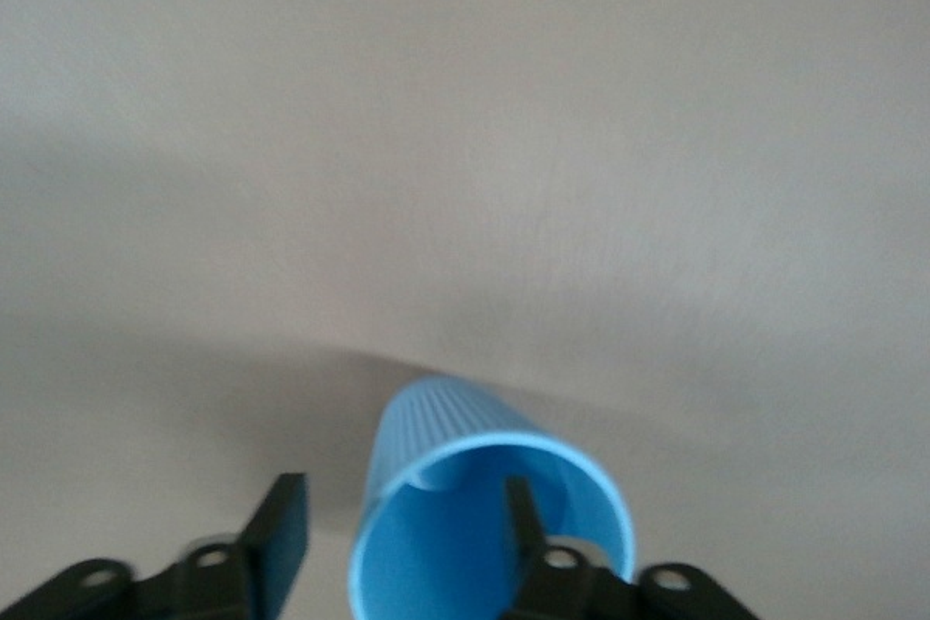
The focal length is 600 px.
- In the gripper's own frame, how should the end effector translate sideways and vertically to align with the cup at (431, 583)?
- right 0.8 centimeters and down 3.2 centimeters
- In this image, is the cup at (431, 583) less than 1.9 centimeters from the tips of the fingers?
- no
